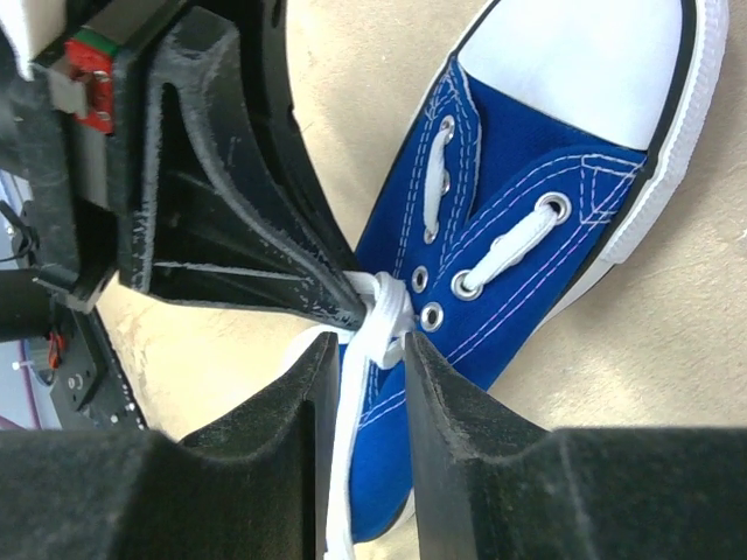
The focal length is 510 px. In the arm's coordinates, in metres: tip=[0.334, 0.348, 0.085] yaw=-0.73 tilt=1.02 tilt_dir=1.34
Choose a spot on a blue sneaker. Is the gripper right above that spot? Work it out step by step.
Blue sneaker: pixel (543, 160)
Where the gripper would land: (480, 318)
Offset right in the image: about 0.042 m
Offset up in the image: about 0.051 m
Image right, in the arm's axes = (cos(yaw), sin(yaw)) = (cos(-0.73), sin(-0.73)) = (0.745, -0.667)
Image up, in the arm's axes = (-sin(yaw), cos(yaw)) = (0.667, 0.745)
Move = offset right * image right + offset up * image up = 0.042 * (0.745, -0.667) + 0.051 * (0.667, 0.745) = (0.065, 0.010) m
Target = tip + move = (0.334, 0.348) + (0.065, 0.010) = (0.399, 0.358) m
Distance to move = sqrt(0.065^2 + 0.010^2) = 0.066 m
Lined up (within 0.02 m)? 0.066 >= 0.02, so no
